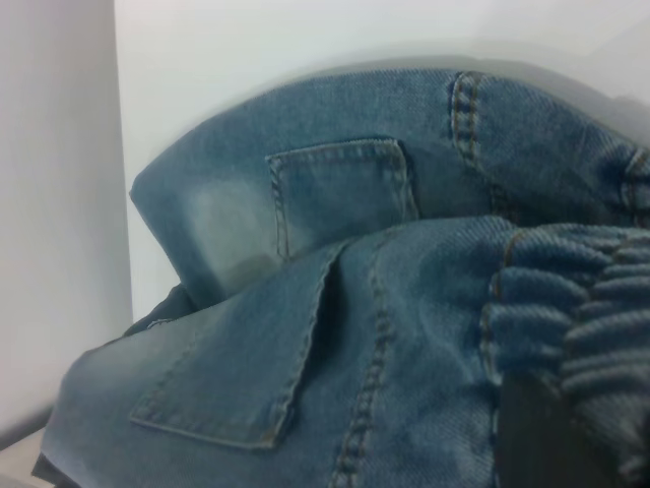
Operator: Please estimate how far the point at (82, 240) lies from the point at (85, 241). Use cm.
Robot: 0.5 centimeters
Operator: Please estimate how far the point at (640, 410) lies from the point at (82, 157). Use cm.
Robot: 57.2 centimeters
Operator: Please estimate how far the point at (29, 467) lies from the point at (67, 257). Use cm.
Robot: 43.9 centimeters
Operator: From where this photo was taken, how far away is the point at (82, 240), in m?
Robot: 0.707 meters
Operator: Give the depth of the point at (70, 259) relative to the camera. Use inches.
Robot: 28.5 inches
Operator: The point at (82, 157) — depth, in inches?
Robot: 23.3 inches
